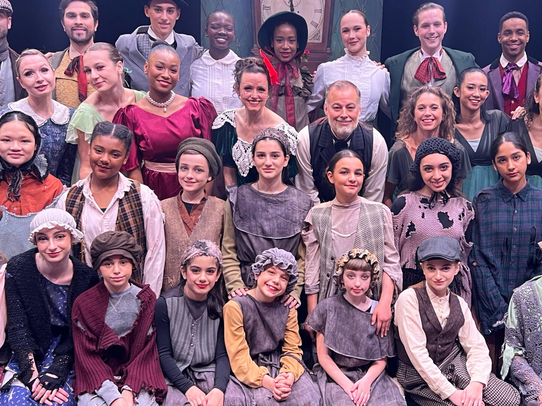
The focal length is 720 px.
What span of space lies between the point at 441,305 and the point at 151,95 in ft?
5.95

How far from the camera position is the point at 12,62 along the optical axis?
435cm

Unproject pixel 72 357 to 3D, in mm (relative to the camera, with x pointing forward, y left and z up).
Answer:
(3155, 842, -659)

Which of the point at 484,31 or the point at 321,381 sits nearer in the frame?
the point at 321,381

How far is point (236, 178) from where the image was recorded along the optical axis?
384cm

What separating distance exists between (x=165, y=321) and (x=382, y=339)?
0.95 meters

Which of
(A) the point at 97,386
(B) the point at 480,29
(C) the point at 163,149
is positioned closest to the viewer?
(A) the point at 97,386

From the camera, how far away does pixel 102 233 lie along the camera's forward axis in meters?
3.14

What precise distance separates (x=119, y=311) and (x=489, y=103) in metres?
2.48

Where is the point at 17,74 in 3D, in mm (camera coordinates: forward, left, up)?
(4134, 1382, 706)

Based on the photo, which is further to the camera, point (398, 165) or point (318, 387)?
point (398, 165)

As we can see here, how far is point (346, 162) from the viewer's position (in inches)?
132

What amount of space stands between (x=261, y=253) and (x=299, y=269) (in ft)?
1.12

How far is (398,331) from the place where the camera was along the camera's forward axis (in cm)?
317

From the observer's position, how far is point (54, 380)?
305 centimetres

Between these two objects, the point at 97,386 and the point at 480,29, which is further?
the point at 480,29

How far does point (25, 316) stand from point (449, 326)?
1.80m

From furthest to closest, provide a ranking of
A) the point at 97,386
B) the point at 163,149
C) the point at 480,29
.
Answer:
the point at 480,29
the point at 163,149
the point at 97,386

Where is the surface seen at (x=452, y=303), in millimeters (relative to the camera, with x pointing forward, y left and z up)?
(3141, -802, -445)

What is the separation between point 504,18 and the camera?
423cm

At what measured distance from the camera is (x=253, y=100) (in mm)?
3704

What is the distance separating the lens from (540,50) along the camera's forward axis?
6.15 meters

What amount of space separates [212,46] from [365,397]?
257 centimetres
